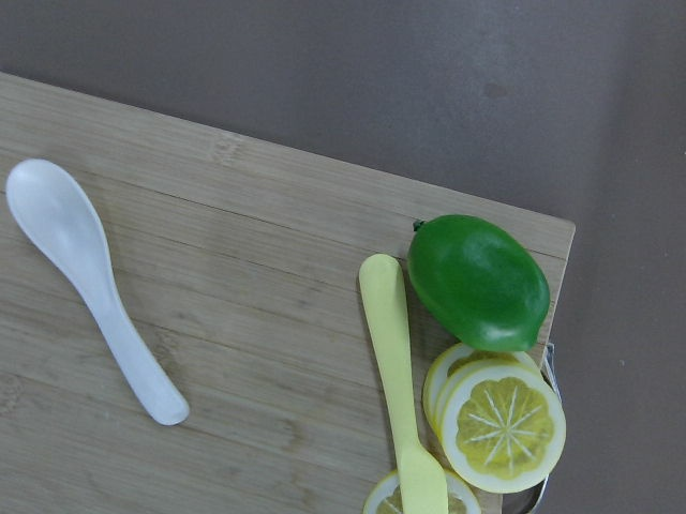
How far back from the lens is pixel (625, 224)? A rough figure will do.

11 inches

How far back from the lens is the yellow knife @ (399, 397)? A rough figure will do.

10 inches

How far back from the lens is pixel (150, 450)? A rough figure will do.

10 inches

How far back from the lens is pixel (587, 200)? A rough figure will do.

11 inches

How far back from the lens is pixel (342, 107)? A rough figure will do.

11 inches

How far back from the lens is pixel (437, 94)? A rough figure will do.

11 inches

